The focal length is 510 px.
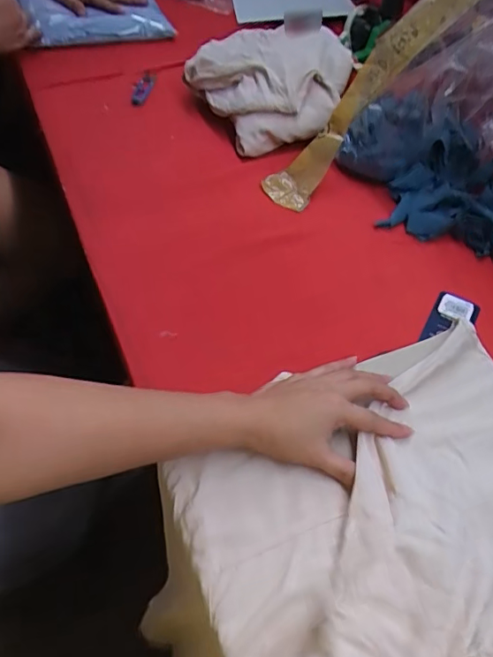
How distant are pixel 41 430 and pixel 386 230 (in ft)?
1.585

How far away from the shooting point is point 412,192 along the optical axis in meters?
0.648

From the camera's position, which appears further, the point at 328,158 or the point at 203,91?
the point at 203,91

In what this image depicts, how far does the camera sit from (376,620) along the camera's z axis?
344mm

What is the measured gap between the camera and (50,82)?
801mm

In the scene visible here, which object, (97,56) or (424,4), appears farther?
(97,56)

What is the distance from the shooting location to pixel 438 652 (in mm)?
339

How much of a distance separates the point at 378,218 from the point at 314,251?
10.3 cm

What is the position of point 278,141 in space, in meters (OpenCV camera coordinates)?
(0.046, -0.264, 0.719)

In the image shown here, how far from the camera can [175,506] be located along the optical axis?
1.377ft

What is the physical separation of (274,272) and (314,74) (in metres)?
0.279

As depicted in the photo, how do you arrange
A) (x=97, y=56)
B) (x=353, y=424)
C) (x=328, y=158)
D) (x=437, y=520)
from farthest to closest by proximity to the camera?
1. (x=97, y=56)
2. (x=328, y=158)
3. (x=353, y=424)
4. (x=437, y=520)

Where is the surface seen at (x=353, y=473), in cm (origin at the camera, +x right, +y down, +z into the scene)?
(9.1, 12.3, 42.3)

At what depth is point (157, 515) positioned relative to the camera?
107.1 cm

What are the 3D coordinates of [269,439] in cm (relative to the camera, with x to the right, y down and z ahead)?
(2.0, 9.1, 41.4)

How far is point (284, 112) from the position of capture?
693 millimetres

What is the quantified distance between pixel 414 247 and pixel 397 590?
412 mm

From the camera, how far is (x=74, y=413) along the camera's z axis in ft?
1.091

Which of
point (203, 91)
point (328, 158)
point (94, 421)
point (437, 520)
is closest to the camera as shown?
point (94, 421)

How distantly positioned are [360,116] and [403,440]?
1.364 ft

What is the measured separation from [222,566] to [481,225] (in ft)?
1.591

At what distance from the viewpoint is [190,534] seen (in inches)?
15.63

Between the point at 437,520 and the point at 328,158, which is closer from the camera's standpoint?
the point at 437,520
